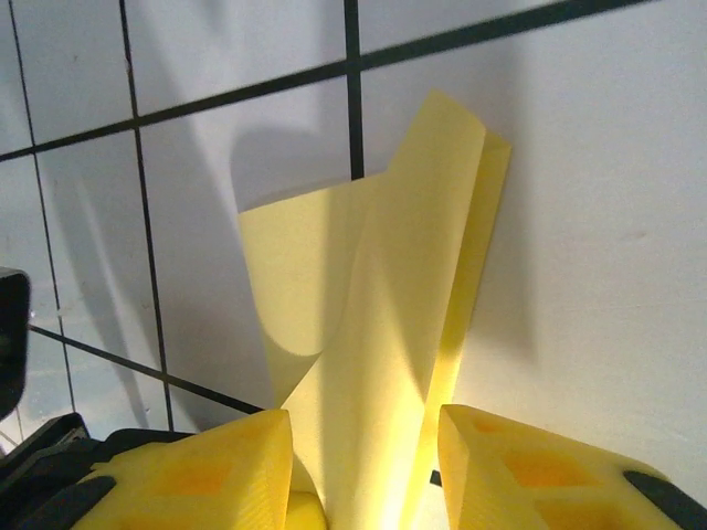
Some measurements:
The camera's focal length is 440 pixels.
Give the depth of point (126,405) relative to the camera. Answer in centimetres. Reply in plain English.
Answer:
It's roughly 20.2 centimeters from the lens.
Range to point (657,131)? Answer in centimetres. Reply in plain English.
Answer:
Roughly 7.1 centimeters.
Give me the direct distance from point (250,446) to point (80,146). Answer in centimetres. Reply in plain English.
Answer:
Close to 17.6 centimeters.
